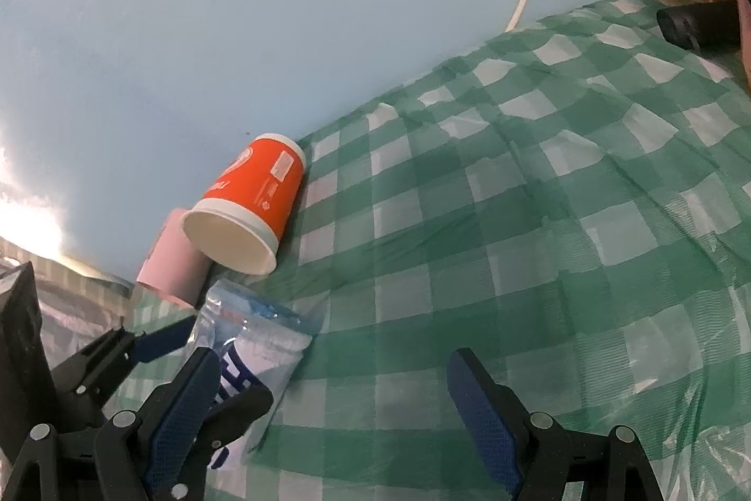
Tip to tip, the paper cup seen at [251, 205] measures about 5 inches.
